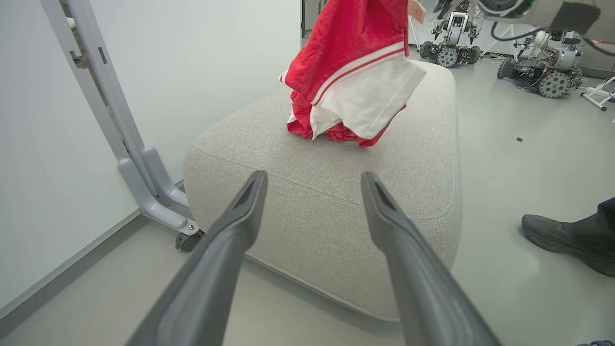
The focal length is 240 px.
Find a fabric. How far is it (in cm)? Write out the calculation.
Position in the image: (353, 77)
Opposite edges: (309, 40), (405, 102)
Size in the image = sqrt((405 - 309)**2 + (102 - 40)**2) = 114 px
Physical size ~ 16.3 cm
Depth = focal length * physical size / size in the image = 240 * 16.3 / 114 = 34.3 cm
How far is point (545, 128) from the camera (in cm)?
139.0
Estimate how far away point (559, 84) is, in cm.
183.6
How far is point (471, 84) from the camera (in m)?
2.052
